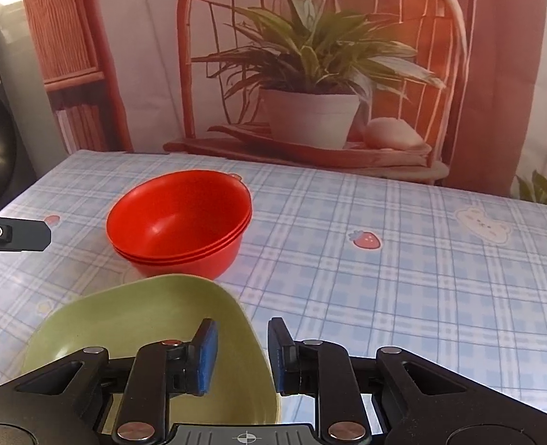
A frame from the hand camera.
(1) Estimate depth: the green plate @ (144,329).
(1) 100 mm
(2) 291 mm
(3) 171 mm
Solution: (3)
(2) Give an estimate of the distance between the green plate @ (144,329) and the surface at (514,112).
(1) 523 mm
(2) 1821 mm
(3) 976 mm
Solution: (1)
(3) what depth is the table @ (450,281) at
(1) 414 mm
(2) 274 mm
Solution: (2)
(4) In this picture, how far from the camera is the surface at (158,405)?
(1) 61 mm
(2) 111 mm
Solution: (1)
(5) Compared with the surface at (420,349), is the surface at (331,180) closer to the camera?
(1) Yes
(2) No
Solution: (2)
